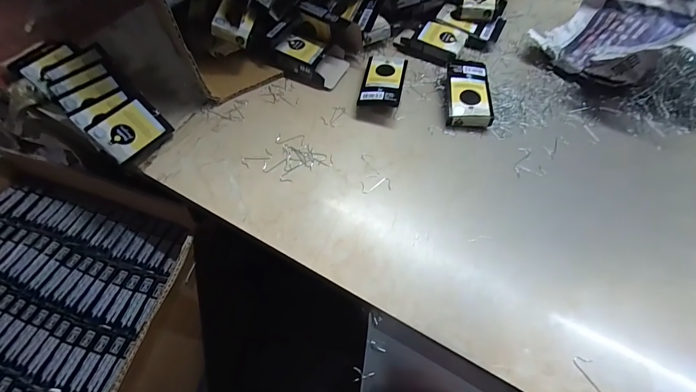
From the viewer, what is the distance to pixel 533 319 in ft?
1.012

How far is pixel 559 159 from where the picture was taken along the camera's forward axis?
1.313 ft

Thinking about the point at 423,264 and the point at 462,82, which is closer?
the point at 423,264

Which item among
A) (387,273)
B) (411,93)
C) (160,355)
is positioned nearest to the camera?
(387,273)

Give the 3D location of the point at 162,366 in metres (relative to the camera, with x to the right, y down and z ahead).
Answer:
(-0.227, 0.208, 0.404)

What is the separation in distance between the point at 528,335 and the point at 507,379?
4.5 cm

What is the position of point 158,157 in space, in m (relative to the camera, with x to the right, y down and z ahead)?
(-0.232, -0.047, 0.404)

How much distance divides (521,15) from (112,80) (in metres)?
0.619

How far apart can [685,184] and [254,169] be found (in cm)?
51.3

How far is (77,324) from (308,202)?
0.335 m

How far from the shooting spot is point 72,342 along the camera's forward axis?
40.4 centimetres

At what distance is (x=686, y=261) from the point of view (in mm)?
330

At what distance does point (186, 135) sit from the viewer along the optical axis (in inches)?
16.61

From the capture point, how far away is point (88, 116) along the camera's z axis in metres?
0.376

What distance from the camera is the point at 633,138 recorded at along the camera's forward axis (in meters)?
0.421

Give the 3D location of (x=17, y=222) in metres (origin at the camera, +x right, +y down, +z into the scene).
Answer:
(-0.484, 0.039, 0.483)

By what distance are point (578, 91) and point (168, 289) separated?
589 millimetres

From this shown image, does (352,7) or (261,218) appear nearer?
(261,218)

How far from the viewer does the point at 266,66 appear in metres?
0.474

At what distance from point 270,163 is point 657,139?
19.24 inches

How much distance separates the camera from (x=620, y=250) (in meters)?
0.338

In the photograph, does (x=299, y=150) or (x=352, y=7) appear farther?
(x=352, y=7)

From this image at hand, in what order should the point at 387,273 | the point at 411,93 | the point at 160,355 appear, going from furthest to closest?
the point at 411,93 → the point at 160,355 → the point at 387,273
